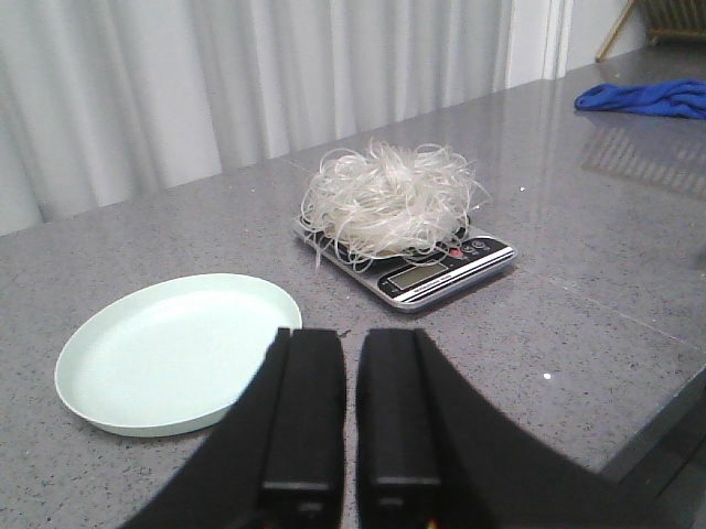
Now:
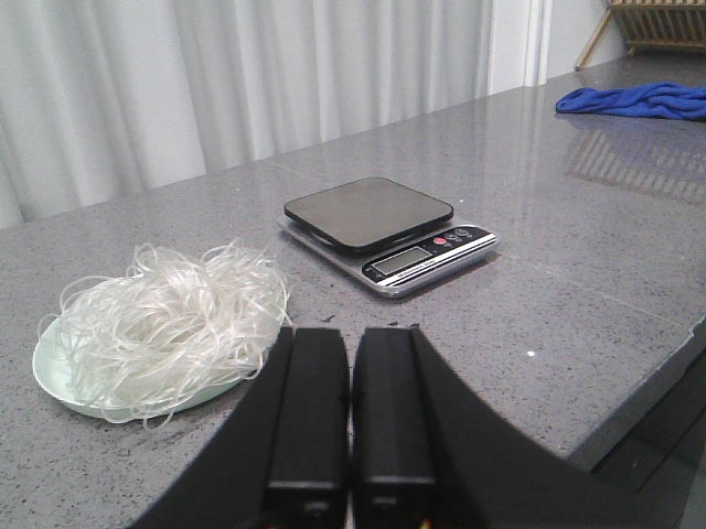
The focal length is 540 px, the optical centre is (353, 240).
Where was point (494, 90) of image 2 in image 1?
[512, 84]
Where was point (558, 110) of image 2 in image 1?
[578, 107]
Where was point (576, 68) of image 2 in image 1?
[596, 60]
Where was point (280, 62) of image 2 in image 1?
[296, 58]
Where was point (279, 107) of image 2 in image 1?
[295, 104]
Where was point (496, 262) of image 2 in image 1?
[513, 276]
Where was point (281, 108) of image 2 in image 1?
[297, 105]
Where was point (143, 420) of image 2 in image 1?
[162, 438]
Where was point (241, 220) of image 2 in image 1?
[256, 224]
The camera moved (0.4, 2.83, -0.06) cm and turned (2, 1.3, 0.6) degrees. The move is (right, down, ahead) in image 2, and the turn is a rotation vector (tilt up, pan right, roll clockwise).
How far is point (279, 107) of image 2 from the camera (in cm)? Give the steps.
In image 1: (295, 104)
Lens distortion: small
Corrected for the turn = (295, 104) rotated by (-2, -1.3, -0.6) degrees = (282, 124)
Parallax in y = 124 − 107 = 17 px
Pixels from centre = 124 − 240 = -116 px
Depth = (focal length × move down − pixels from centre × move ahead) / parallax = (540 × 2.83 − (-116) × (-0.06)) / 17 = (1528.2 − 6.96) / 17 = 1521.24 / 17 = 89.5 cm
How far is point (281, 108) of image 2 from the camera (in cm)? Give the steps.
In image 1: (297, 105)
Lens distortion: small
Corrected for the turn = (297, 105) rotated by (-2, -1.3, -0.6) degrees = (284, 125)
Parallax in y = 125 − 108 = 17 px
Pixels from centre = 125 − 240 = -115 px
Depth = (focal length × move down − pixels from centre × move ahead) / parallax = (540 × 2.83 − (-115) × (-0.06)) / 17 = (1528.2 − 6.9) / 17 = 1521.3 / 17 = 89.5 cm
